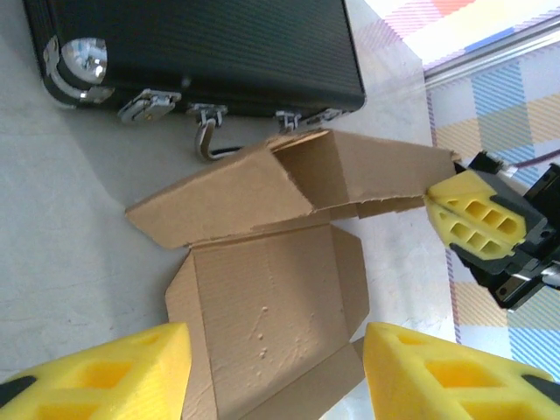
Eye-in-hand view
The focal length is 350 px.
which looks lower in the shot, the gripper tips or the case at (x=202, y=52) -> The gripper tips.
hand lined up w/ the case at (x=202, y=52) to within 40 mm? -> No.
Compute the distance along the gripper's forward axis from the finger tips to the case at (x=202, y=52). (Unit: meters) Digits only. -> 0.169
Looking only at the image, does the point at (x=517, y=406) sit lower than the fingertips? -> Yes.
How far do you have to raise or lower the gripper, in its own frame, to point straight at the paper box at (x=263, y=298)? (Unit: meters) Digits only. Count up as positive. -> -0.133
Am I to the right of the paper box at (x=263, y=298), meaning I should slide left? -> Yes.
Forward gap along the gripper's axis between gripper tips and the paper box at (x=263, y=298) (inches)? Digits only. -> 6.9
